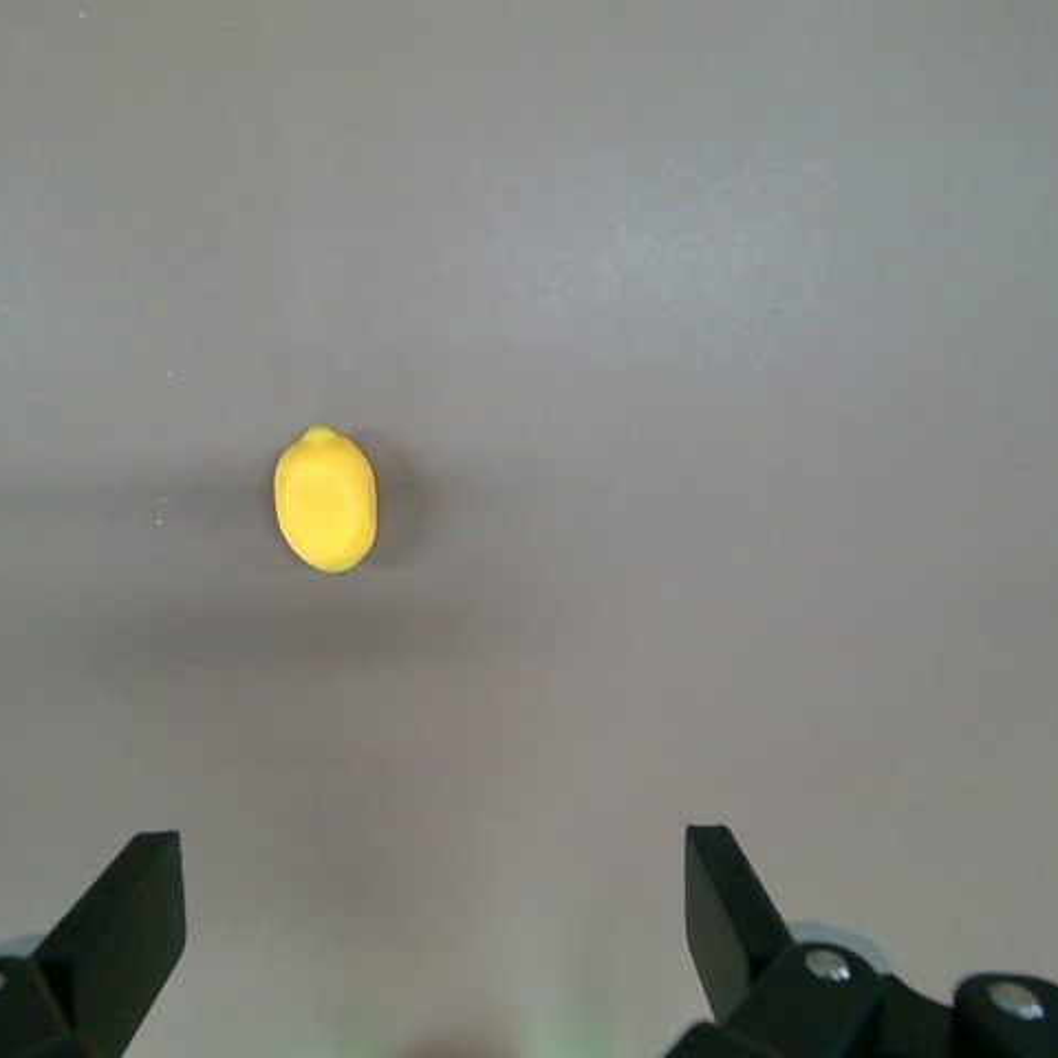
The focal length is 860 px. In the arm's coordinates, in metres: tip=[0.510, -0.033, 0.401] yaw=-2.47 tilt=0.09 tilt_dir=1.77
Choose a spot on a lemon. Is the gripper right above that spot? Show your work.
Lemon: pixel (325, 486)
Spot straight below the gripper: (492, 503)
Error right in the image ≈ -0.098 m
Error up in the image ≈ 0.019 m
Image right, in the arm's axes = (cos(yaw), sin(yaw)) = (cos(-2.47), sin(-2.47)) = (-0.783, -0.622)
Image up, in the arm's axes = (-sin(yaw), cos(yaw)) = (0.622, -0.783)
Move = error right × image right + error up × image up = -0.098 × (-0.783, -0.622) + 0.019 × (0.622, -0.783) = (0.089, 0.046) m
Target = tip + move = (0.510, -0.033) + (0.089, 0.046) = (0.599, 0.013) m
Distance to move = √(0.089² + 0.046²) = 0.100 m
Lined up (within 0.02 m)? 0.100 ≥ 0.02, so no
